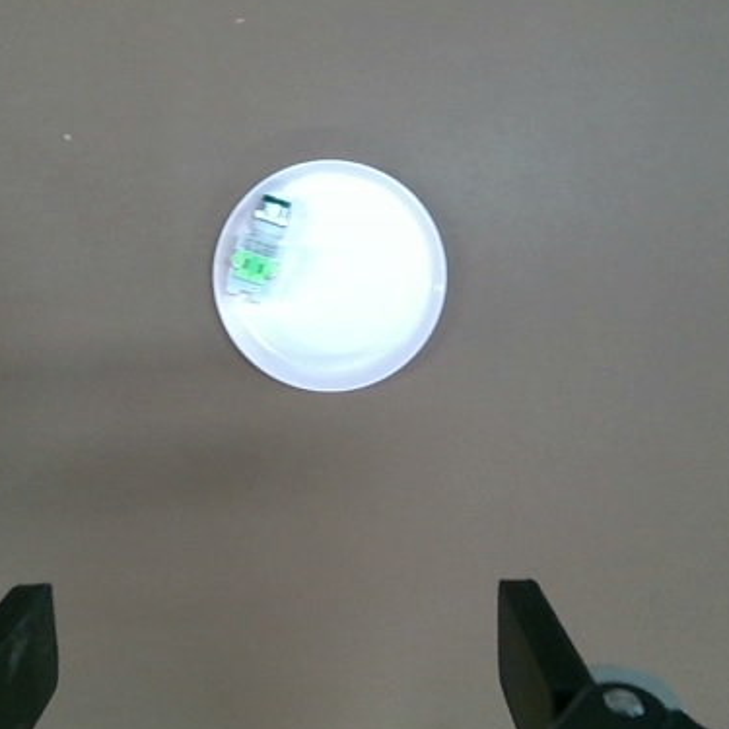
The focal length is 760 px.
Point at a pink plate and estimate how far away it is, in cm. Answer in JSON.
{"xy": [374, 329], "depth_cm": 61.7}
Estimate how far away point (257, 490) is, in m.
0.635
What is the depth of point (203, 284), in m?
0.619
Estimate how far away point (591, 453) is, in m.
0.628
